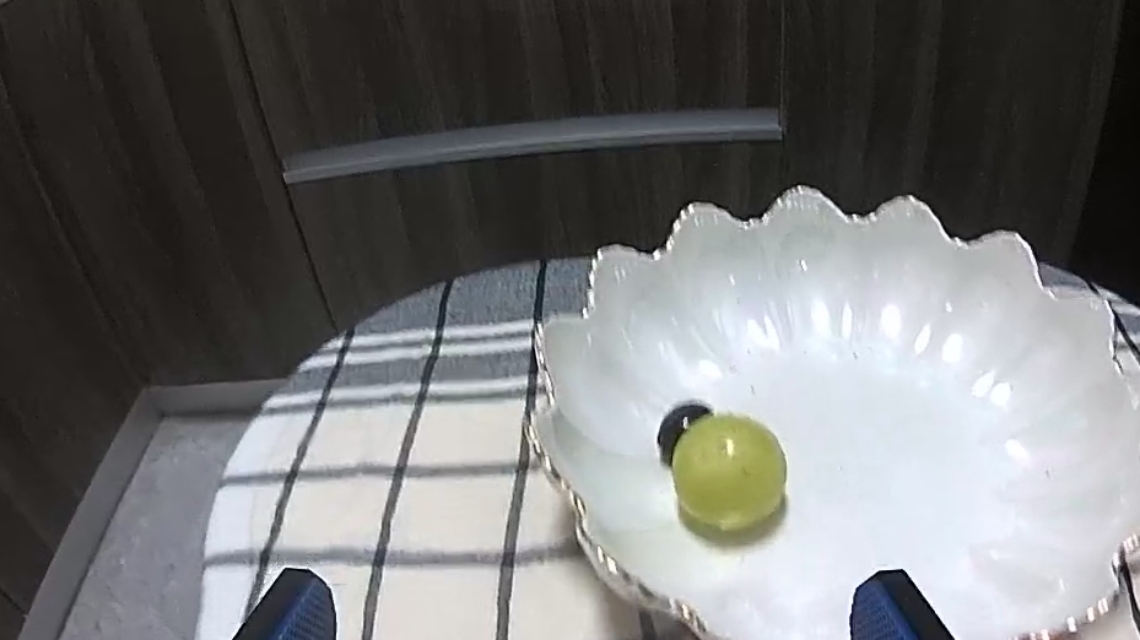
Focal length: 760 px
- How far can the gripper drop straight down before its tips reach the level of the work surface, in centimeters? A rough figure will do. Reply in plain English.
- The drop is 16 cm.
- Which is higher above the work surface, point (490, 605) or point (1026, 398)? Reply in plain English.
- It's point (1026, 398).
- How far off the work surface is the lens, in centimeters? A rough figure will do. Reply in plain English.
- The camera is at 28 cm.
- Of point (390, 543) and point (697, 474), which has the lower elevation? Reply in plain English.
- Point (390, 543) is lower.
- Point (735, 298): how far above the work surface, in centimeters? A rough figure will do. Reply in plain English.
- Its height is 3 cm.
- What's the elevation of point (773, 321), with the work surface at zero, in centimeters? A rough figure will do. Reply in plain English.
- It's 2 cm up.
